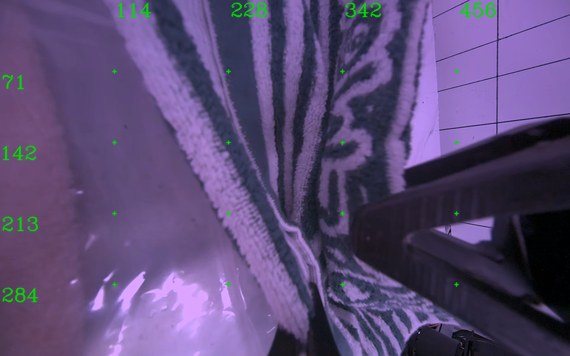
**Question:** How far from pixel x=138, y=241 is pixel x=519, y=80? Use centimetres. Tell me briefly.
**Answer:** 59.6 cm

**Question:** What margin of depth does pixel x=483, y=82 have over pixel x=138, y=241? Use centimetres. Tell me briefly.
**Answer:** The gap is 30.4 cm.

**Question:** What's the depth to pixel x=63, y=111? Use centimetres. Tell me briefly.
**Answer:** Depth: 7.9 cm.

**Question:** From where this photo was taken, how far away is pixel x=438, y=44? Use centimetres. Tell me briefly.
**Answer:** It's about 43.5 cm away.

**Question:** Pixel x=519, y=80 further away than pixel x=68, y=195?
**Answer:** yes

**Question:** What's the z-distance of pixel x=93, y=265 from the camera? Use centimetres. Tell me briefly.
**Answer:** Pixel x=93, y=265 sits about 8.6 cm away.

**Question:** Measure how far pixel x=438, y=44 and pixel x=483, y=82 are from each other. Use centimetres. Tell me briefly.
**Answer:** It comes to 11.9 cm.

